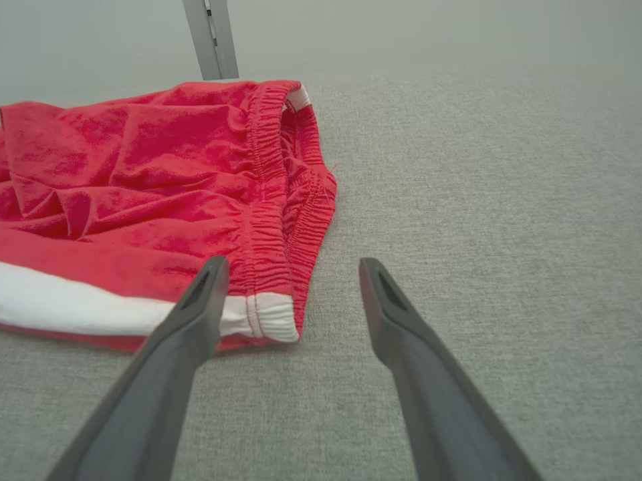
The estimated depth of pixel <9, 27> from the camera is 54.3 cm.
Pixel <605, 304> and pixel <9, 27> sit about 92.6 cm from each other.
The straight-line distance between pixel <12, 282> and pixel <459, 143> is 27.6 cm.
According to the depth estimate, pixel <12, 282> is 13.0 cm from the camera.
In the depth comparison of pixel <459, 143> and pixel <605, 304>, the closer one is pixel <605, 304>.
